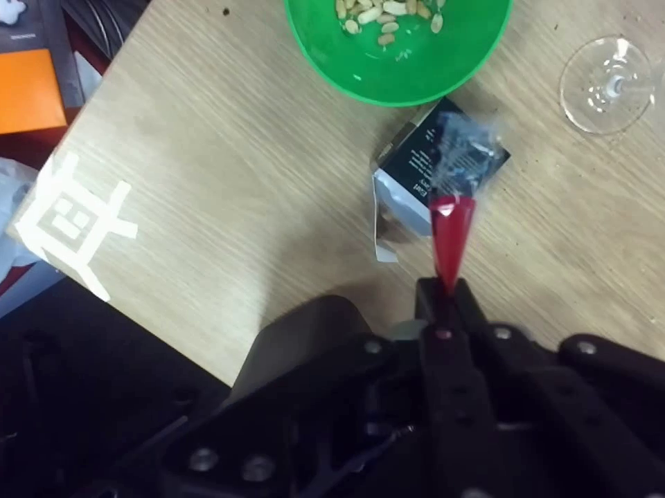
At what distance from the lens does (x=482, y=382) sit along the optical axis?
99 mm

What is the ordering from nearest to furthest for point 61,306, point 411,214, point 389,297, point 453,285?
1. point 453,285
2. point 411,214
3. point 389,297
4. point 61,306

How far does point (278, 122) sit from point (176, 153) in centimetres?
9.1

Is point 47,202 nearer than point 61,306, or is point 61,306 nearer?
point 47,202

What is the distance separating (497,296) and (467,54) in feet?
0.737

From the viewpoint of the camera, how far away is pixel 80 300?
125.9cm

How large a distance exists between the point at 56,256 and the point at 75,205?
0.051 meters

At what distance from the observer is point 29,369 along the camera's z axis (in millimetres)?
1226

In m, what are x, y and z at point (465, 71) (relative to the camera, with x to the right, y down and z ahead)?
(0.096, -0.128, 0.363)

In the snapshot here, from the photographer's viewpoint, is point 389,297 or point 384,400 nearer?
point 384,400

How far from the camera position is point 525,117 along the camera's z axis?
1.422ft

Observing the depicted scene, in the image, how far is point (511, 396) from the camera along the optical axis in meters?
0.107

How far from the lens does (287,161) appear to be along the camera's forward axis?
0.439m

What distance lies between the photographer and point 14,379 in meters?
1.299

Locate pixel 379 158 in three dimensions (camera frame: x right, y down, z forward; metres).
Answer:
(0.037, -0.071, 0.396)

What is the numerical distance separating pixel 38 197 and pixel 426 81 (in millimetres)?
342

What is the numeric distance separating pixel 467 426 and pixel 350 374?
0.030 m

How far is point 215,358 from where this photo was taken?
48.7 centimetres

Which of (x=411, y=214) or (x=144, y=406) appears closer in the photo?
(x=411, y=214)

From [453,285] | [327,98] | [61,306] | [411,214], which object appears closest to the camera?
[453,285]

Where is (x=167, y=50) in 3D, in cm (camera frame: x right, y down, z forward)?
(-13.3, -16.0, 41.7)

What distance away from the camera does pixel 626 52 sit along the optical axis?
1.366 feet
